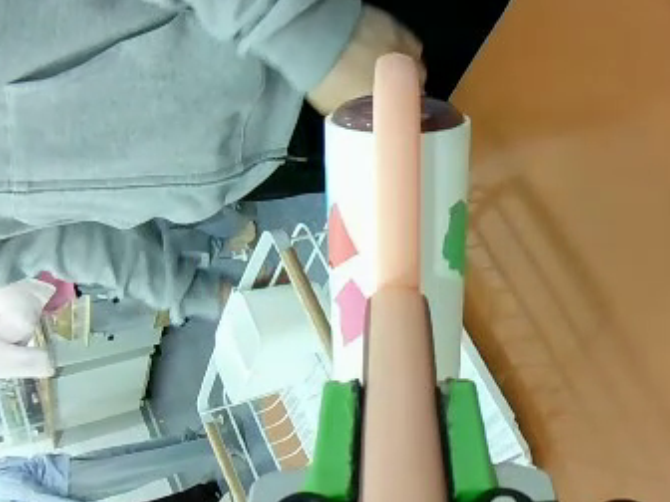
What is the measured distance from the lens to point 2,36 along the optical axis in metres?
0.480

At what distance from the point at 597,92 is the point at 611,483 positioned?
0.308 metres

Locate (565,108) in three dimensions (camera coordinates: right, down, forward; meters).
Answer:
(0.169, -0.106, 0.511)

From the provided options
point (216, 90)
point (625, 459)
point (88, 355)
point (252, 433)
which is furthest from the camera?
point (88, 355)

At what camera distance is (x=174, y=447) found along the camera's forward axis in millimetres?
4007

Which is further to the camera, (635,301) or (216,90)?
(216,90)

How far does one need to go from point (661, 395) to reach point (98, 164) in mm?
474

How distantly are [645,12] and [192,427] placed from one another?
4795 mm

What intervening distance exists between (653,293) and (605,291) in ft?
0.150

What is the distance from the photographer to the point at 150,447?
3.940 meters

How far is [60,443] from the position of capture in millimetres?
5349

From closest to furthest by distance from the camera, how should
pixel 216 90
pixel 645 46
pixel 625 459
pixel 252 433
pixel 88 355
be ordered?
pixel 645 46, pixel 625 459, pixel 216 90, pixel 252 433, pixel 88 355

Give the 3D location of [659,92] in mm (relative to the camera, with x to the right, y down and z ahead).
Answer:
(210, -104, 434)

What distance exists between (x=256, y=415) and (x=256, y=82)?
51.0cm

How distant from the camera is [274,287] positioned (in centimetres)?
69.7

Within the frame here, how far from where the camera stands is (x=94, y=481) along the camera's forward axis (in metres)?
3.633

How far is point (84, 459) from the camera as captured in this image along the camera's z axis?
3.683 metres

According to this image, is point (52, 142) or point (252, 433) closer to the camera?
point (52, 142)

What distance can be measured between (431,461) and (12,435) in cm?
557.0

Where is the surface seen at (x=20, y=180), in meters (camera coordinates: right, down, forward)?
(-0.257, -0.056, 0.554)

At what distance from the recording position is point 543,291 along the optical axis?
571 mm

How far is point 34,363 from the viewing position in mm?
2702

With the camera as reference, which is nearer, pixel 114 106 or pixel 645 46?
pixel 645 46
